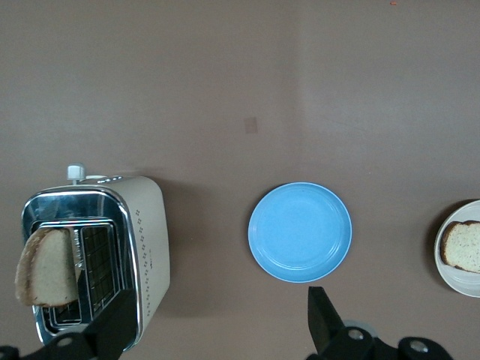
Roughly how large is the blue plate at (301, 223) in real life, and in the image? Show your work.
Physical size ≈ 19.8 cm
Edge pixels: (248, 232), (351, 232)
Apparent size = 351 - 248 = 103 px
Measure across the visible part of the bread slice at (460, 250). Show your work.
Physical size ≈ 9.3 cm
Edge pixels: (460, 222), (460, 268)
Apparent size = 268 - 222 = 46 px
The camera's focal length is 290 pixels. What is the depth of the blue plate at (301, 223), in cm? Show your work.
Depth = focal length * physical size / apparent size = 290 * 19.8 / 103 = 55.7 cm
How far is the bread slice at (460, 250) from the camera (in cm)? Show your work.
Depth = focal length * physical size / apparent size = 290 * 9.3 / 46 = 58.6 cm
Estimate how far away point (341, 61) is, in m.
0.539
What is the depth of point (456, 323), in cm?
59.9
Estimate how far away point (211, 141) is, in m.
0.558
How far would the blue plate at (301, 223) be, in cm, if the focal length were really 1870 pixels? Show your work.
Depth = focal length * physical size / apparent size = 1870 * 19.8 / 103 = 359.5 cm
